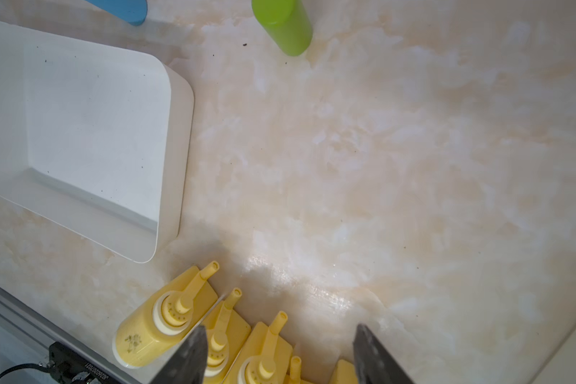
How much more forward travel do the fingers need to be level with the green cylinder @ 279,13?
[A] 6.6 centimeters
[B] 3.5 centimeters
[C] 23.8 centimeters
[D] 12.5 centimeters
D
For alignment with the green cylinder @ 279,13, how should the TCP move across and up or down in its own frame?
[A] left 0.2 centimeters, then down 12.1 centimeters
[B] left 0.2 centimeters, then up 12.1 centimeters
B
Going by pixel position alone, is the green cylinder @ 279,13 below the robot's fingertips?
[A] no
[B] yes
A
